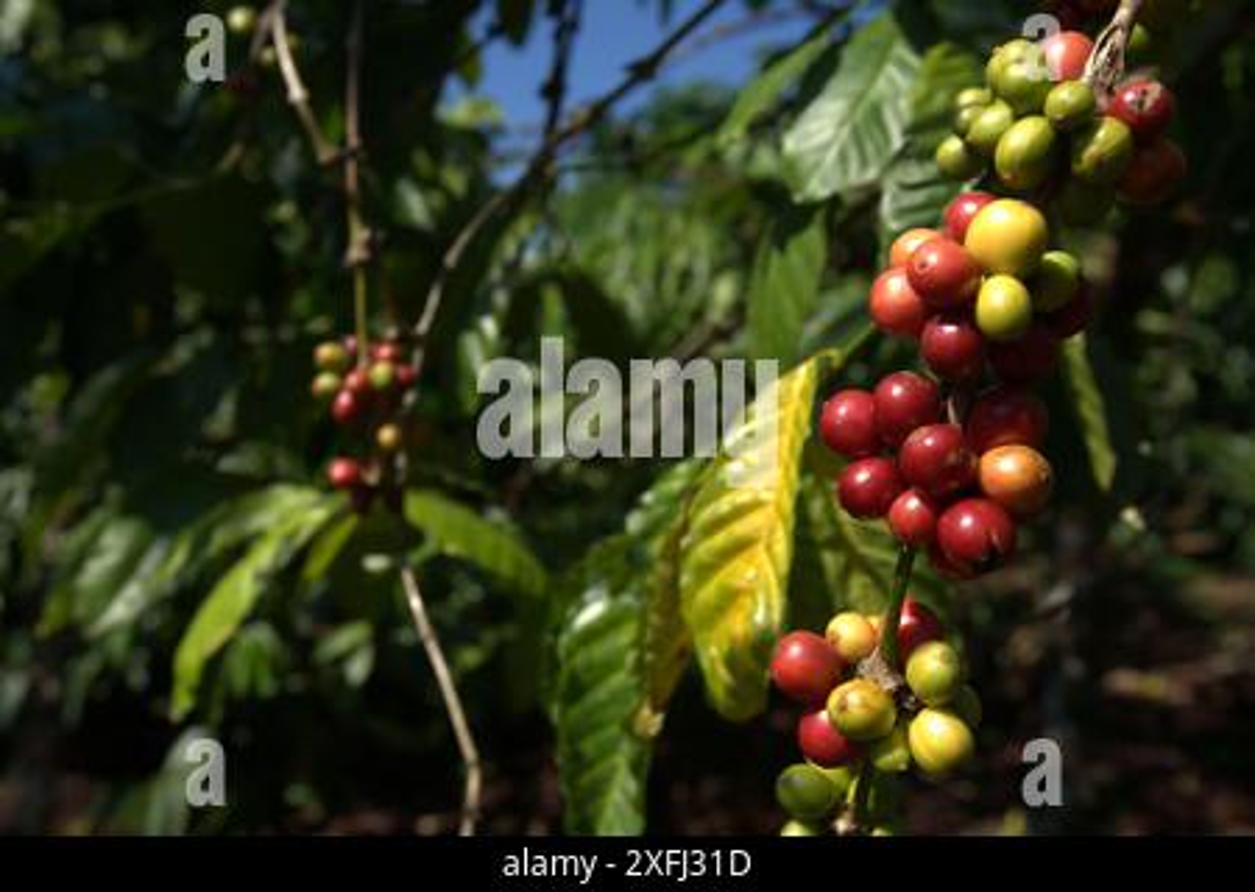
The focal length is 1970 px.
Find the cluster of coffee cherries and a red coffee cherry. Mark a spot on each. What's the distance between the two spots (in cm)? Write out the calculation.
Cluster of coffee cherries: at (932, 416), depth ≈ 35.7 cm
Red coffee cherry: at (1008, 419), depth ≈ 35.0 cm
Difference across the image ≈ 1.2 cm
Depth difference = 35.7 - 35.0 = 0.7 cm
Straight-line distance = √(difference across the image² + depth difference²) = √(1.2² + 0.7²) = 1.4 cm
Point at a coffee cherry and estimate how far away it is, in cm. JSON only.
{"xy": [938, 461], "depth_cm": 34.6}
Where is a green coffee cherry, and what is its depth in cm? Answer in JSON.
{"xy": [1024, 154], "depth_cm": 35.9}
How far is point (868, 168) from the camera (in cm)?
50.9
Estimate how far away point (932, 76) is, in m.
0.499
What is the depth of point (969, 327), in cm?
35.1
